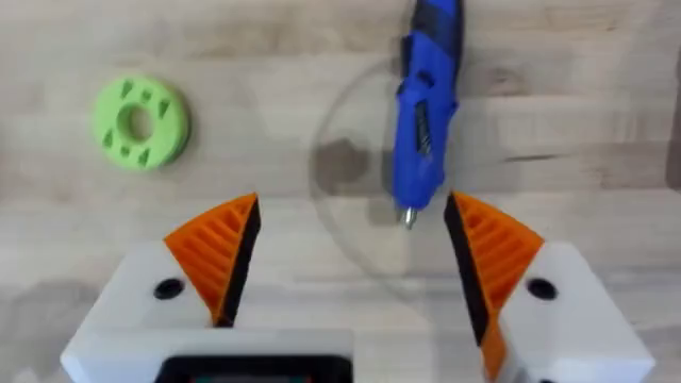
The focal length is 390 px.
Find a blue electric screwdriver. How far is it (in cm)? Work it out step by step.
Pixel: (433, 40)
Edges: (399, 111), (453, 115)
Apparent size = √((453 − 399)² + (115 − 111)²) = 54 px
Actual size ≈ 4.8 cm
Depth = focal length × actual size / apparent size = 390 × 4.8 / 54 = 34.7 cm
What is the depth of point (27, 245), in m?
0.430
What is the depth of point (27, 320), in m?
0.447
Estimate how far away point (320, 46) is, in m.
0.372
